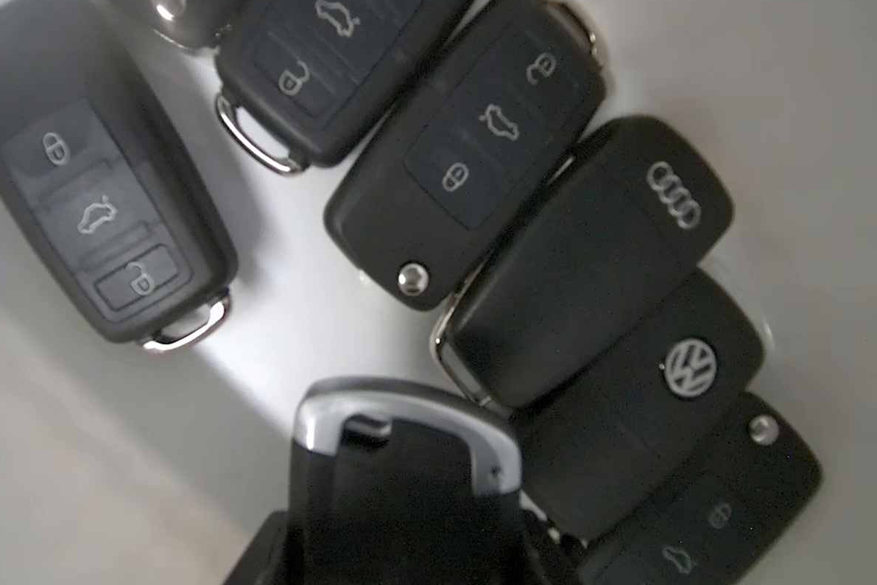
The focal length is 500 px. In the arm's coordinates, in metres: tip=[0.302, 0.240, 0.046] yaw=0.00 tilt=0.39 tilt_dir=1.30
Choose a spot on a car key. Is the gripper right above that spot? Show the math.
Car key: pixel (404, 463)
Where the gripper would land: (402, 538)
Gap right in the picture ≈ -0.001 m
Gap up in the picture ≈ 0.019 m
Picture right, in the arm's axes = (cos(yaw), sin(yaw)) = (cos(0.00), sin(0.00)) = (1.000, 0.000)
Picture up, in the arm's axes = (-sin(yaw), cos(yaw)) = (0.000, 1.000)
Move = gap right × picture right + gap up × picture up = -0.001 × (1.000, 0.000) + 0.019 × (0.000, 1.000) = (-0.001, 0.019) m
Target = tip + move = (0.302, 0.240) + (-0.001, 0.019) = (0.301, 0.259) m
Length of the move = √((-0.001)² + 0.019²) = 0.019 m
Lined up (within 0.02 m)? 0.019 < 0.02, so yes
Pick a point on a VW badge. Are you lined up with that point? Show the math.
VW badge: pixel (691, 368)
Where the gripper would land: (402, 538)
Gap right in the picture ≈ 0.067 m
Gap up in the picture ≈ 0.026 m
Picture right, in the arm's axes = (cos(yaw), sin(yaw)) = (cos(0.00), sin(0.00)) = (1.000, 0.000)
Picture up, in the arm's axes = (-sin(yaw), cos(yaw)) = (0.000, 1.000)
Move = gap right × picture right + gap up × picture up = 0.067 × (1.000, 0.000) + 0.026 × (0.000, 1.000) = (0.067, 0.026) m
Target = tip + move = (0.302, 0.240) + (0.067, 0.026) = (0.369, 0.266) m
Length of the move = √(0.067² + 0.026²) = 0.072 m
Lined up (within 0.02 m)? 0.072 ≥ 0.02, so no
